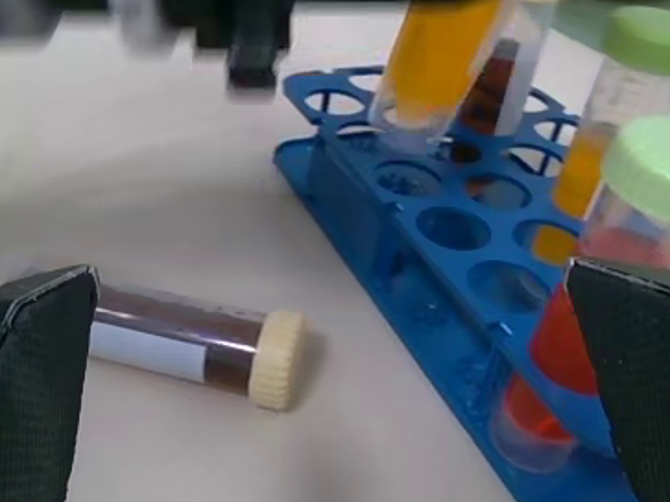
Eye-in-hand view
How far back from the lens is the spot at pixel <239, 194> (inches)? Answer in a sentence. The spot at pixel <239, 194> has a depth from the camera of 13.5 inches.
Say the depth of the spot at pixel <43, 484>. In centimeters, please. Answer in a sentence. The depth of the spot at pixel <43, 484> is 7.6 centimeters.
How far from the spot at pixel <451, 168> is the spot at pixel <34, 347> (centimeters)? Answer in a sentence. The spot at pixel <34, 347> and the spot at pixel <451, 168> are 24.2 centimeters apart.
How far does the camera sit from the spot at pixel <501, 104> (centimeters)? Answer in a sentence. The distance from the camera to the spot at pixel <501, 104> is 32.3 centimeters.
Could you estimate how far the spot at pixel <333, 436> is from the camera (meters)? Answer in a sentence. The spot at pixel <333, 436> sits 0.238 meters from the camera.
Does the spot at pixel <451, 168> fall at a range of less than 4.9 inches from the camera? no
